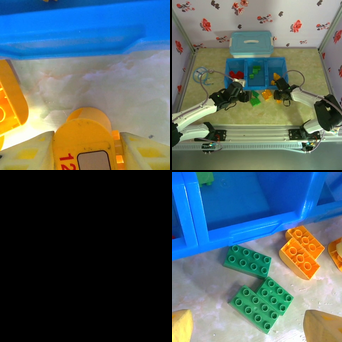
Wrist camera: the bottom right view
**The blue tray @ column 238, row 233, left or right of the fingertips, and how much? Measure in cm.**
1.3 left

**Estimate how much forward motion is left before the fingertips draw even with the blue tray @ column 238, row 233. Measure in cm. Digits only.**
11.8

